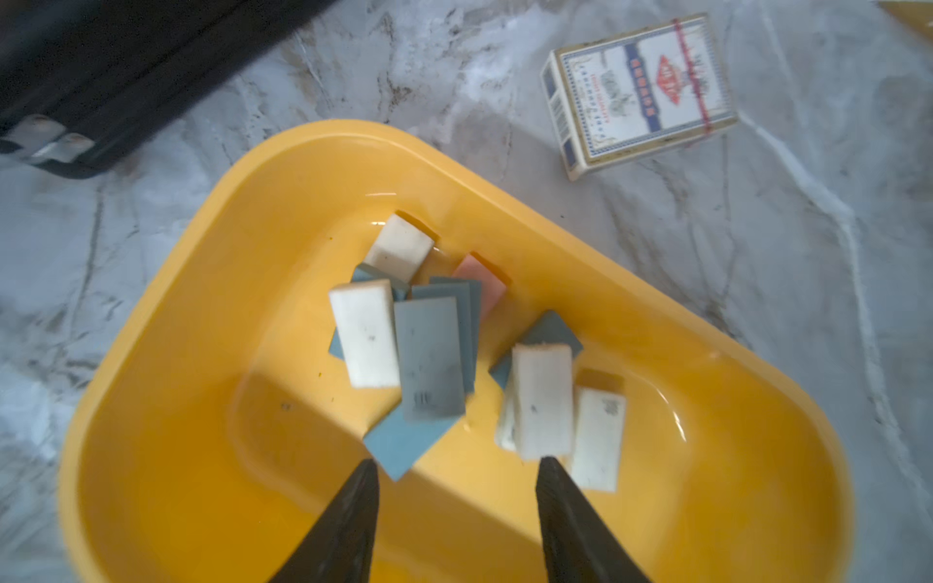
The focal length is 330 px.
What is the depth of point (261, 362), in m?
0.16
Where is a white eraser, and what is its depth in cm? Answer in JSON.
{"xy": [361, 302], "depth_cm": 13.3}
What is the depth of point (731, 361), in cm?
11.7
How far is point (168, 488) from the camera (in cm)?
11.9
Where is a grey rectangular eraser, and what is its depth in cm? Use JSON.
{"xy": [425, 318], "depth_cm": 12.7}
